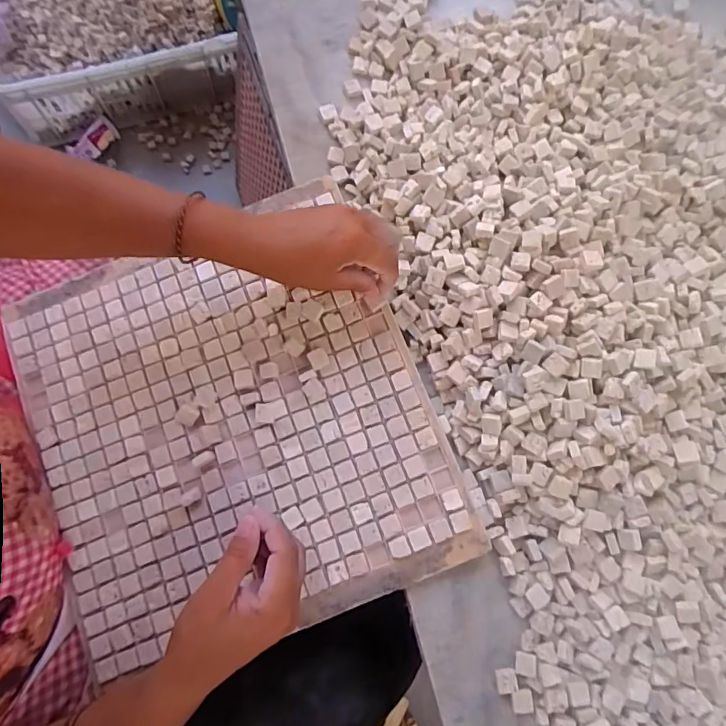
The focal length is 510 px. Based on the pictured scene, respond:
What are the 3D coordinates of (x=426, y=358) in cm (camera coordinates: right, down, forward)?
(5.5, -0.4, 43.4)

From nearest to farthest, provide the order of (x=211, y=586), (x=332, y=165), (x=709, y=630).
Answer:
(x=211, y=586) → (x=709, y=630) → (x=332, y=165)

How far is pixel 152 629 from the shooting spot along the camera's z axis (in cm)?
39.1

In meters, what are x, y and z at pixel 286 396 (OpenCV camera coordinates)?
(-0.063, 0.028, 0.425)

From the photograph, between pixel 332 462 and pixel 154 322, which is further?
pixel 154 322

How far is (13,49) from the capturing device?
928 millimetres

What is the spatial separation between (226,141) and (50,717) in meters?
0.976

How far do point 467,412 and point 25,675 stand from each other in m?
0.373

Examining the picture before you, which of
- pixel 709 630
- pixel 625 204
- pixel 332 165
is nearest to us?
pixel 709 630

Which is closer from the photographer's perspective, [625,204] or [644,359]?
[644,359]

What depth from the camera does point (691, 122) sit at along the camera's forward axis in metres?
0.491

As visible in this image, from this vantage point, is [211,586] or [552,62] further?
[552,62]

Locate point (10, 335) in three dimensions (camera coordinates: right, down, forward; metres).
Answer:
(-0.310, -0.024, 0.458)

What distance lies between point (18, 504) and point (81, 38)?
90.6 cm

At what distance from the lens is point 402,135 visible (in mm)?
479

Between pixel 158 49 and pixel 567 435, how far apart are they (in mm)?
950

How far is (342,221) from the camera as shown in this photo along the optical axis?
1.223 ft

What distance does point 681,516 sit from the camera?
39.1cm

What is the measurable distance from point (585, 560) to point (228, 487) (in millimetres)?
285

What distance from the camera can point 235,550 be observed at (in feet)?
1.105

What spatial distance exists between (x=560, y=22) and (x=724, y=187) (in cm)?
24.7

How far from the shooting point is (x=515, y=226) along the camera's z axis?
430 mm

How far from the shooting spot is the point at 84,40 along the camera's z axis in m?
0.922
